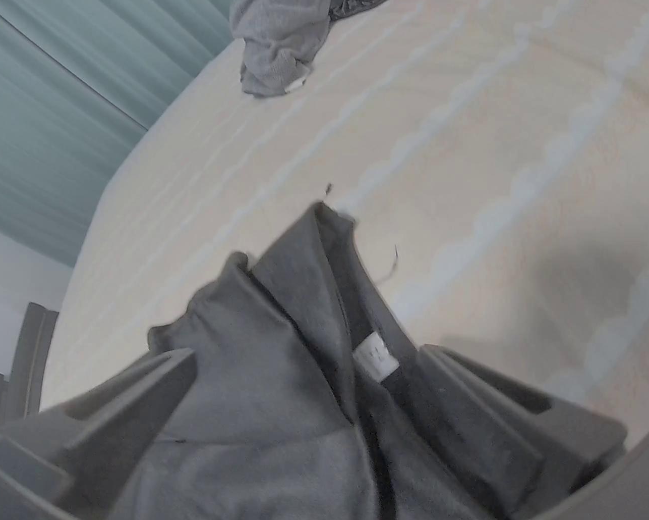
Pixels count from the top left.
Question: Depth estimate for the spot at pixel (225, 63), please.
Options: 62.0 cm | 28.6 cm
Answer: 62.0 cm

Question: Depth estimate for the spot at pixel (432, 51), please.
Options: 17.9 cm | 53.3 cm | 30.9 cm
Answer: 17.9 cm

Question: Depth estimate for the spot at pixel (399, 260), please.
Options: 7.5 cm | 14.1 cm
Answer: 14.1 cm

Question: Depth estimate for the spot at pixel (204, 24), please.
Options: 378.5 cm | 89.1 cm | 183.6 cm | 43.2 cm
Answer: 89.1 cm

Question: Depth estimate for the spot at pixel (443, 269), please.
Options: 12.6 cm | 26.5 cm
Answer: 12.6 cm

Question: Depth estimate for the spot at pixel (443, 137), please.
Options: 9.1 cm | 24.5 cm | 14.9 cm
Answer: 14.9 cm

